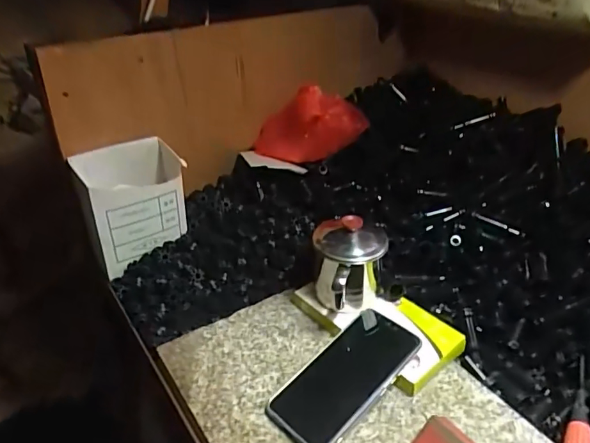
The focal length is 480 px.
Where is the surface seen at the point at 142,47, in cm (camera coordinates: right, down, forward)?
(-18.1, -20.7, 57.0)

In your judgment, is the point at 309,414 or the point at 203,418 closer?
the point at 203,418

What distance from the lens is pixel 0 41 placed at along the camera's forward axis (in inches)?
35.55

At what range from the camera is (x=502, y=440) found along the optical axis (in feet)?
1.447

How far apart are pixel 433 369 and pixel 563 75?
1.540 ft

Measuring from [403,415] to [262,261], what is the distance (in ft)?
0.861

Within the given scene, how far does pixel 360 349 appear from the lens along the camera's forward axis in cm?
54.6

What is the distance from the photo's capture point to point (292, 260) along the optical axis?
62.0cm

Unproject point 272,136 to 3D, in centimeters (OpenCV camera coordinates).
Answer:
(-3.6, -13.3, 75.0)

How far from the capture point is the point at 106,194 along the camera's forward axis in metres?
0.563

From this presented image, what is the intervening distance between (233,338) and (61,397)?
82.9cm

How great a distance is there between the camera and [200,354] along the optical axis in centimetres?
52.0

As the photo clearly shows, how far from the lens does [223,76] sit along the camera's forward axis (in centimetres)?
57.3

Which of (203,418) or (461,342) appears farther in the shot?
(461,342)

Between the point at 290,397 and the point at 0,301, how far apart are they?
79.6 cm

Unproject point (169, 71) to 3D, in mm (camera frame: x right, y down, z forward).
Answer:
(-151, -181, 577)

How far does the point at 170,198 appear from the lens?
62.1 cm

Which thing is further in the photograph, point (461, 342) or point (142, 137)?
point (142, 137)

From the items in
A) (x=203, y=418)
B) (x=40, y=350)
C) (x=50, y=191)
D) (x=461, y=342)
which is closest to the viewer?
(x=203, y=418)

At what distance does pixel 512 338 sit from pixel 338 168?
352mm

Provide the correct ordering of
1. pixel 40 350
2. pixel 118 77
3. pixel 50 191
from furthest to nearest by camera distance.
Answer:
pixel 40 350 → pixel 50 191 → pixel 118 77

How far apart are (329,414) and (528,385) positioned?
21.1 cm

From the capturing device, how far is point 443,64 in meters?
0.792
